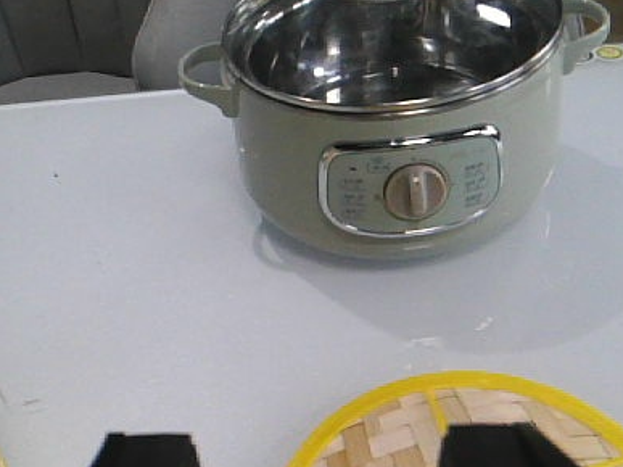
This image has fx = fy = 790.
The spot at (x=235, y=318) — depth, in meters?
0.562 m
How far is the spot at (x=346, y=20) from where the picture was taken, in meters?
0.546 m
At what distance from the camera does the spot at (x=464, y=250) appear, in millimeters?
592 mm
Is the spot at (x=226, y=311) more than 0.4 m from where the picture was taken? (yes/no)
yes
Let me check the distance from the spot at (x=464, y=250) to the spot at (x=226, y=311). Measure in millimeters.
182 mm
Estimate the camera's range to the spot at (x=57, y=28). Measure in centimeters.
147.1 cm
